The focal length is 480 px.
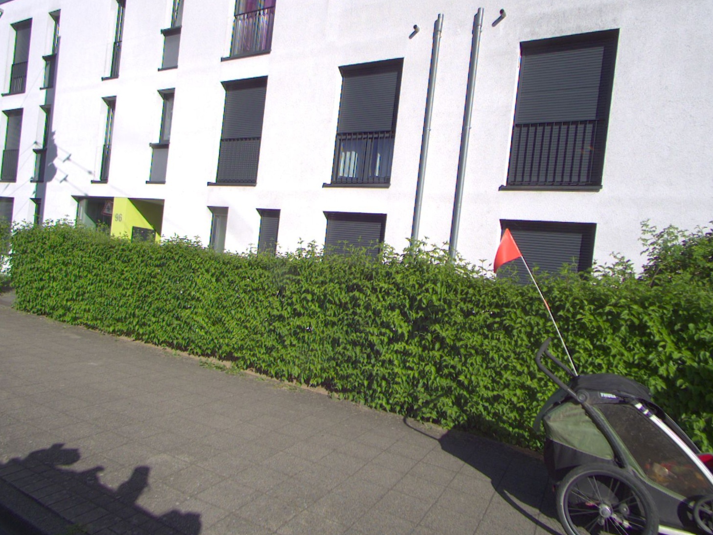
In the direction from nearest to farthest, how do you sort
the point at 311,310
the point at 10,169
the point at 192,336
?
the point at 311,310, the point at 192,336, the point at 10,169

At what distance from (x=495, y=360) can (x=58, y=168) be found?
14.7m

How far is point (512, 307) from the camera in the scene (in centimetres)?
448

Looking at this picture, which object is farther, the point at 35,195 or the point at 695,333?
the point at 35,195

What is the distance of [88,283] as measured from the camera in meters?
7.71

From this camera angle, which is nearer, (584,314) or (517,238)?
(584,314)

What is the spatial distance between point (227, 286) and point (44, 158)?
1232 centimetres

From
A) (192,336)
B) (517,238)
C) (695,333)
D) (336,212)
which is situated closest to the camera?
(695,333)

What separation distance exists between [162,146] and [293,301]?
8321 millimetres

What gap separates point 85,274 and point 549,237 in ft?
24.7

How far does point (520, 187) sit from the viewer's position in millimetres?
8008

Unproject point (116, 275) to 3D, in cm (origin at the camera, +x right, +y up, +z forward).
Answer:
(-375, -12, 742)

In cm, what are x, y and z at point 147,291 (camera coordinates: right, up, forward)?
(-305, -35, 691)

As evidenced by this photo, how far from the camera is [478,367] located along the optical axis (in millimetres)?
4614

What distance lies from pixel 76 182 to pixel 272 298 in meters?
11.1

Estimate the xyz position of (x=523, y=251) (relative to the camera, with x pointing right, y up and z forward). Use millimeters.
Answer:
(2748, 244, 8096)

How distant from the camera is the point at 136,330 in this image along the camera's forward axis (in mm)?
7075

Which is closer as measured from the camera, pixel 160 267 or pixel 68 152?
pixel 160 267

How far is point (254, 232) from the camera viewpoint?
1065cm

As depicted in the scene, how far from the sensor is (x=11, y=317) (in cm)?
805

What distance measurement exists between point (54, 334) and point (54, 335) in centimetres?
14

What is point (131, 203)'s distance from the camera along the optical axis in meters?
12.9

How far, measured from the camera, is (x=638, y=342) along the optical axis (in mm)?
3963
